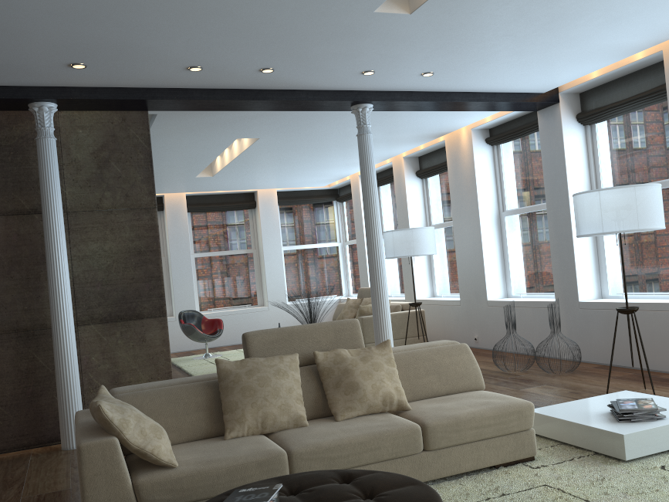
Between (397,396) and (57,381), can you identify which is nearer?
(397,396)

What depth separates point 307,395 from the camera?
13.6 ft

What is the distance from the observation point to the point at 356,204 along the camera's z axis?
513 inches

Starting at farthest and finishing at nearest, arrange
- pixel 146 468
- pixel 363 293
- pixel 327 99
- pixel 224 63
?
pixel 363 293 > pixel 327 99 > pixel 224 63 > pixel 146 468

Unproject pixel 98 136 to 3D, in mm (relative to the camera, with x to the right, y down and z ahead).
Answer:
(-2122, -1029, 6220)

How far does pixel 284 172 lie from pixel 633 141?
19.7ft

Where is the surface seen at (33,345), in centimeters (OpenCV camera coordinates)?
(-259, 81, 592)

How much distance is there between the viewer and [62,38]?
4.66 meters

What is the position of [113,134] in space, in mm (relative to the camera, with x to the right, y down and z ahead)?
(-2005, -1051, 6263)

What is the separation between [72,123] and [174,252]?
23.2 feet

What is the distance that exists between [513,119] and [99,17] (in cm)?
586

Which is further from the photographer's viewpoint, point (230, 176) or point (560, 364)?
point (230, 176)

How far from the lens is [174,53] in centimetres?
516

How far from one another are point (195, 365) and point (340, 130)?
4.40 meters

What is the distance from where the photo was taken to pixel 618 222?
538 cm

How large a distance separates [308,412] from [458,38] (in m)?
3.14

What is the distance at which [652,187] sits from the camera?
17.7ft

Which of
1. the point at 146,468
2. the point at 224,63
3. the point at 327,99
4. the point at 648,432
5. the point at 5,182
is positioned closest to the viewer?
the point at 146,468

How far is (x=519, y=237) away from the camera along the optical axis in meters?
8.97

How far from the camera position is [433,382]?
14.6 feet

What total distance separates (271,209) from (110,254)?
7.71m

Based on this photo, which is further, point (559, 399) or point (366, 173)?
point (366, 173)

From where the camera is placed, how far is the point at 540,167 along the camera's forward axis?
28.0 ft
